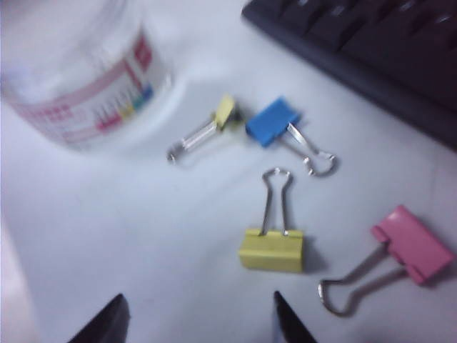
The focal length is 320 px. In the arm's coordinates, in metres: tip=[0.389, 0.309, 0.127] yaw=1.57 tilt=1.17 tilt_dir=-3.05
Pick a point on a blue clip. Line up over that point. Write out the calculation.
Blue clip: pixel (273, 121)
Going straight down, the gripper lands at: (232, 323)
Gap right in the picture ≈ 0.021 m
Gap up in the picture ≈ 0.095 m
Picture right, in the arm's axes = (cos(yaw), sin(yaw)) = (cos(1.57), sin(1.57)) = (0.001, 1.000)
Picture up, in the arm's axes = (-sin(yaw), cos(yaw)) = (-1.000, 0.001)
Move = gap right × picture right + gap up × picture up = 0.021 × (0.001, 1.000) + 0.095 × (-1.000, 0.001) = (-0.095, 0.021) m
New position = tip + move = (0.389, 0.309) + (-0.095, 0.021) = (0.294, 0.330) m
Length of the move = √((-0.095)² + 0.021²) = 0.097 m
Lined up to begin with (within 0.02 m)? 0.097 ≥ 0.02, so no
